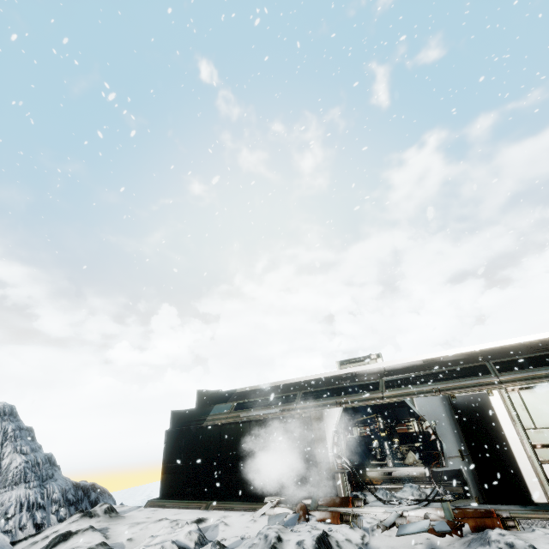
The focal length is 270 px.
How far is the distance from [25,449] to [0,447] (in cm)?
89

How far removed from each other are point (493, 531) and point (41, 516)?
48.2 ft

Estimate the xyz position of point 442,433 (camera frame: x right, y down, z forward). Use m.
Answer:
(4.98, 4.72, 8.15)

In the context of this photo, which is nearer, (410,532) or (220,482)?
(410,532)

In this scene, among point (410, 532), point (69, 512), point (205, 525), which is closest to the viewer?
point (410, 532)

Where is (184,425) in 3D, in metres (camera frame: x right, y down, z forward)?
(-4.57, 7.64, 13.86)

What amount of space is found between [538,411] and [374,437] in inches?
365

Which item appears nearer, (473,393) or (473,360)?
(473,393)

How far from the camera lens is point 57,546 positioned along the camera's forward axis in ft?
27.6

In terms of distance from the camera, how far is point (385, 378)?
10797mm

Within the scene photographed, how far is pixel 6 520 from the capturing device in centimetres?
981

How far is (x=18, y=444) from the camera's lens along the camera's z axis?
12.2 metres

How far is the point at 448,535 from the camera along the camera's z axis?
6.59 m

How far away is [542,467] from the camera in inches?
285

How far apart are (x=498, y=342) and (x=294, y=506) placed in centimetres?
989

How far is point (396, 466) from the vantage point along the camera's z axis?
46.7ft

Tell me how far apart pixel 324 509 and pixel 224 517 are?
354 centimetres

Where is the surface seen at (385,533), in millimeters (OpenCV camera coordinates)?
(2849, 6632, 7039)

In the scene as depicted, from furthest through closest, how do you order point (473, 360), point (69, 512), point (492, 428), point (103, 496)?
point (103, 496)
point (69, 512)
point (473, 360)
point (492, 428)

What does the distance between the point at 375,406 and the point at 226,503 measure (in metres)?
9.63

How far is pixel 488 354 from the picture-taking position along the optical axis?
10.6 metres

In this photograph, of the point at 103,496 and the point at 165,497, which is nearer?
the point at 165,497

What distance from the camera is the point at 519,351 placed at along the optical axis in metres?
10.1
